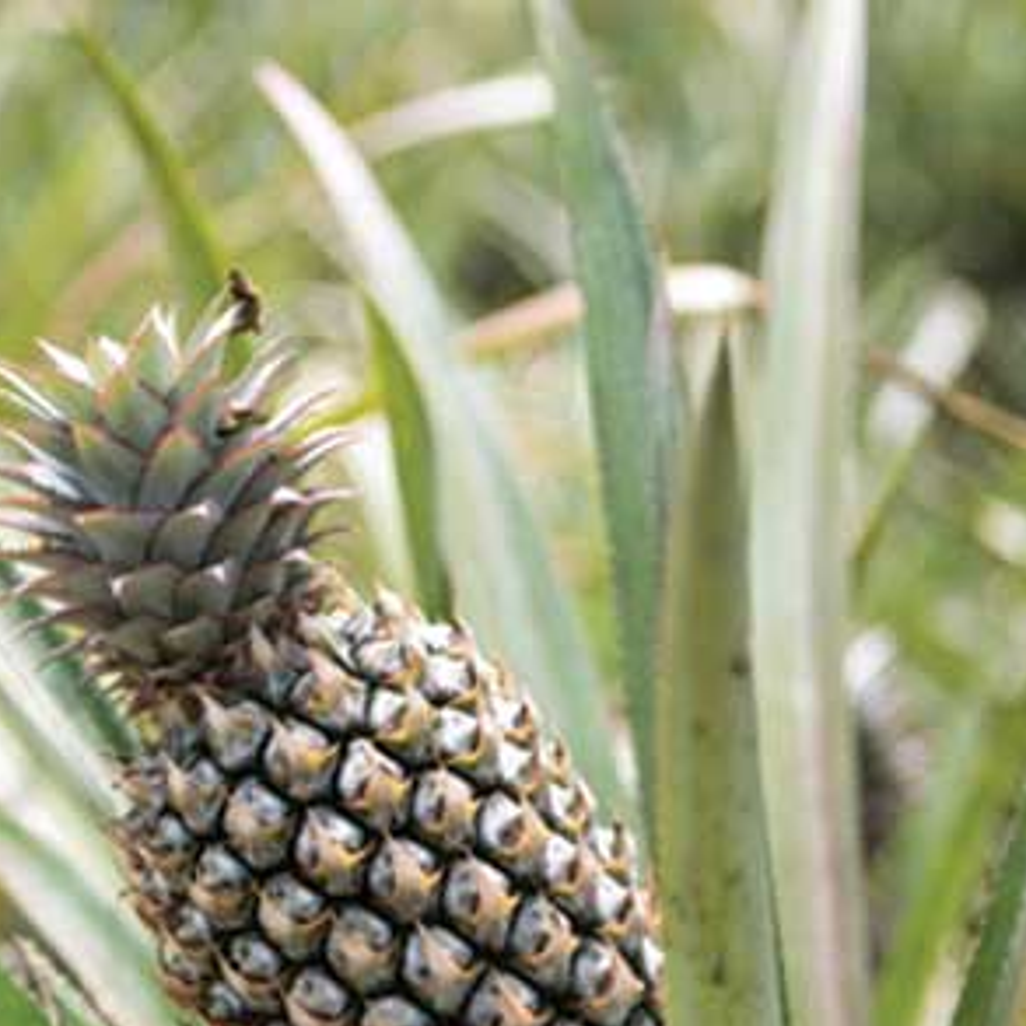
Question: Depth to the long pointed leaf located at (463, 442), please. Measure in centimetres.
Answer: 96.5 cm.

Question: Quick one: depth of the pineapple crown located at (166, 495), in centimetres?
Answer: 76.0 cm.

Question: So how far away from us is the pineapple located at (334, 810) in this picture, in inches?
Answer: 29.5 in.

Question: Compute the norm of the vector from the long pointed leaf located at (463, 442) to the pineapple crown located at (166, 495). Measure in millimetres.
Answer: 221 mm.

